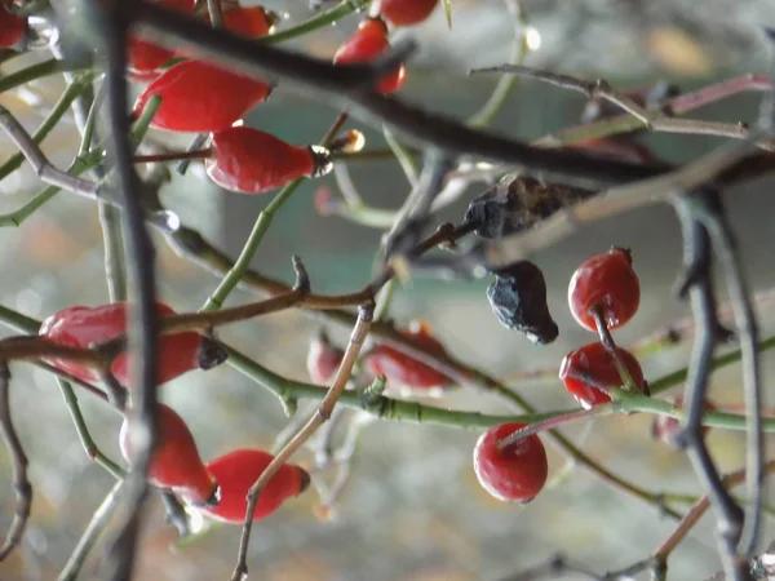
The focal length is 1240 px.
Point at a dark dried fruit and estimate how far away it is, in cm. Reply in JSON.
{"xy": [519, 205], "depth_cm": 19.0}
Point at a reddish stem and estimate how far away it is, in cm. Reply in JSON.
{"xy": [550, 424], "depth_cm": 21.8}
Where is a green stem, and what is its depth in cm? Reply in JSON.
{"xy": [376, 407], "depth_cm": 23.0}
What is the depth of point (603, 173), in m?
0.136
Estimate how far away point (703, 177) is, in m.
0.131
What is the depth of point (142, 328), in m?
0.123
